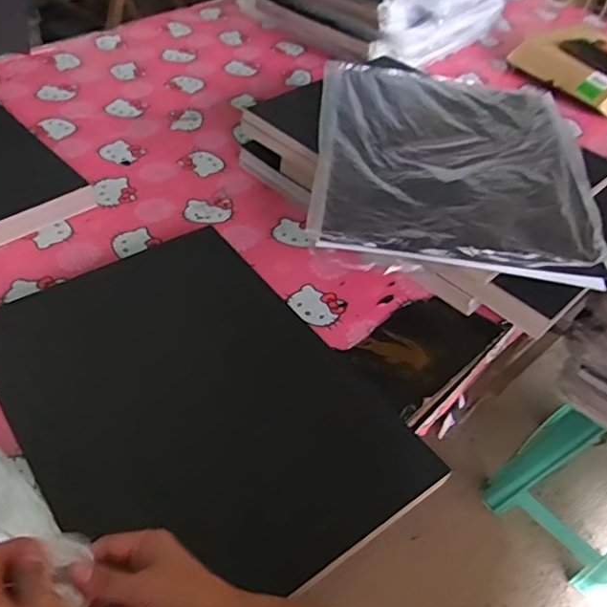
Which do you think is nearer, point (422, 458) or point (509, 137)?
point (422, 458)

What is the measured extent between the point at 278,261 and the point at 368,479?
0.418 meters

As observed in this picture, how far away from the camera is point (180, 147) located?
1110mm

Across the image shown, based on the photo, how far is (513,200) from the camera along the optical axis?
85.7 cm

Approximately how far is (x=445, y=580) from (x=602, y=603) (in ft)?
1.411

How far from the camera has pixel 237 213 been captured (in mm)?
977

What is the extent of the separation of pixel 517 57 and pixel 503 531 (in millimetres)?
1277

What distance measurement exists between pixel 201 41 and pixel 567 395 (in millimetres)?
1208

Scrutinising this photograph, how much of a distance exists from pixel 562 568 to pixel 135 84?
1.678 meters

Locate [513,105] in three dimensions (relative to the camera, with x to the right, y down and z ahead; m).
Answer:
(0.388, -0.365, 1.094)

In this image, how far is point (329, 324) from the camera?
31.99 inches

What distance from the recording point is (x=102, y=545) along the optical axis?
412 mm

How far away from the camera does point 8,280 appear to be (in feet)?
2.649

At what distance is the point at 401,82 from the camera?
1.094m

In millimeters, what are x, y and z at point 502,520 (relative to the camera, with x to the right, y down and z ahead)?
(575, 634, 1629)

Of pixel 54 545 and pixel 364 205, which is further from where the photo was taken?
pixel 364 205

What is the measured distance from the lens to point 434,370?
77.0 cm

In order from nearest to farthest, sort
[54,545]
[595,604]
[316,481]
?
[54,545] < [316,481] < [595,604]

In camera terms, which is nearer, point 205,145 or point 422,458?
point 422,458

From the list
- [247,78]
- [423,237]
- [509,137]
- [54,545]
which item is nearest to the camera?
[54,545]

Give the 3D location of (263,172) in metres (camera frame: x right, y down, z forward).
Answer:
(-0.076, -0.237, 1.030)

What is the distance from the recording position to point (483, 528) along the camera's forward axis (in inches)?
63.48

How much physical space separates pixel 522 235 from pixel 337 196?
0.866 ft
